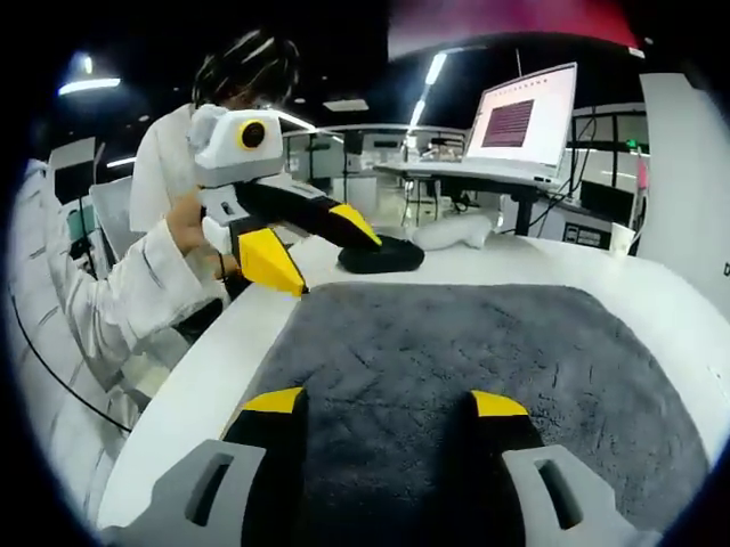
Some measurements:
Query: Tell which is farther away: point x=267, y=247 or point x=402, y=362.
Result: point x=402, y=362
Query: How far is point x=267, y=247 from point x=280, y=313? [cm]
Result: 8.8
Query: I want the one farther from the camera, point x=334, y=169 or point x=251, y=163.
Result: point x=334, y=169
Query: How far does point x=329, y=479 lie from the point of view of this shot? [cm]
Result: 7.6
Query: Length of the straight line joining point x=402, y=362 and point x=329, y=479? [cm]
Result: 8.3
Query: what is distance of point x=389, y=106 to the camera
[cm]
Result: 444.7
Query: Given 10 centimetres, is point x=280, y=313 nearer the camera than that? Return a boolean.
Result: false
